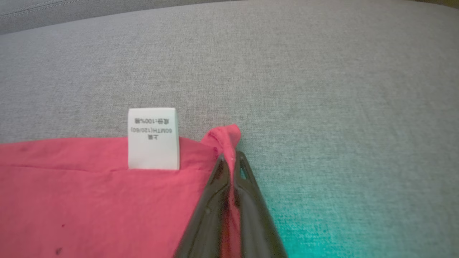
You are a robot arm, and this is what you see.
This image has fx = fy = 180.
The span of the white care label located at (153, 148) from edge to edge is 0.026 meters.
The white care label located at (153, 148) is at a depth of 0.091 meters.
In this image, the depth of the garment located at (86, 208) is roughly 0.089 meters.
